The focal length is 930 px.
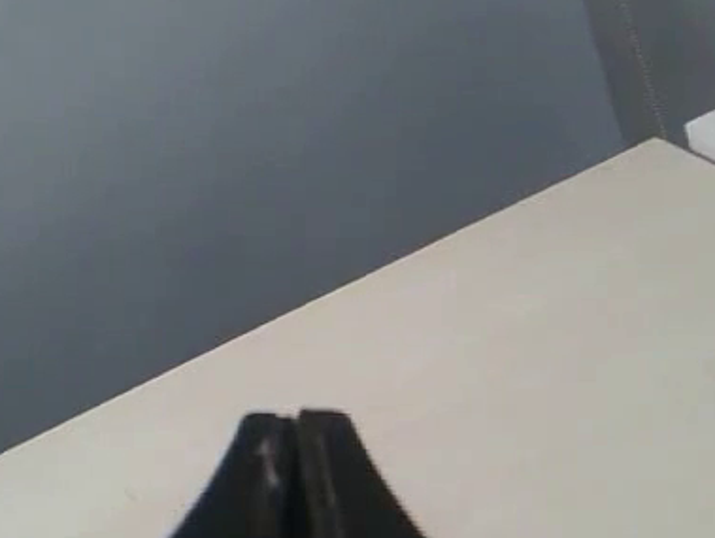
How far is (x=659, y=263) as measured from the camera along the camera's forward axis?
0.626 meters

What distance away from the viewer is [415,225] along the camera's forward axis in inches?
41.32

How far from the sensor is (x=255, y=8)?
2.990ft

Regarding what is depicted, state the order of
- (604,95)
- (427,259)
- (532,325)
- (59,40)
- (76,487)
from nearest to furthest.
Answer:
(532,325), (76,487), (427,259), (59,40), (604,95)

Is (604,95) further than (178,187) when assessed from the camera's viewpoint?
Yes

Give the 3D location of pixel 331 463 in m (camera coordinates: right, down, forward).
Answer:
(-0.003, 0.021, 0.101)

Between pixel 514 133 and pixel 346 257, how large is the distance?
23.3cm

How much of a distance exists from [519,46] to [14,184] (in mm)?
547

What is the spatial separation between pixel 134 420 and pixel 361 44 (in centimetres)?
45.7

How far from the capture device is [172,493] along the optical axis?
61.9 centimetres

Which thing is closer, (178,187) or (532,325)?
(532,325)

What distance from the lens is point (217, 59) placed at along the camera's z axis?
0.919 m

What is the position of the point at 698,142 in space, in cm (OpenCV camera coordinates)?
(26.8, -10.0, 74.9)

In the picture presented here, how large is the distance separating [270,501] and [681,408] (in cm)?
45.6

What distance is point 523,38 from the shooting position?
3.294 feet

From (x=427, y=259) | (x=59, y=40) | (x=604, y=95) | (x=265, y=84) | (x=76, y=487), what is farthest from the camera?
(x=604, y=95)

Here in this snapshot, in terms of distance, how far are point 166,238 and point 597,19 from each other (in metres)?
0.521

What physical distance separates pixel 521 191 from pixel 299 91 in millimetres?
291

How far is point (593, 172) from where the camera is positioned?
0.764 meters

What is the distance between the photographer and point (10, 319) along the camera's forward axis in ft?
3.138

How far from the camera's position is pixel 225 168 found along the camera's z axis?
0.960 meters

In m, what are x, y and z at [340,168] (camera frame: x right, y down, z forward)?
(-0.018, -0.108, 0.997)
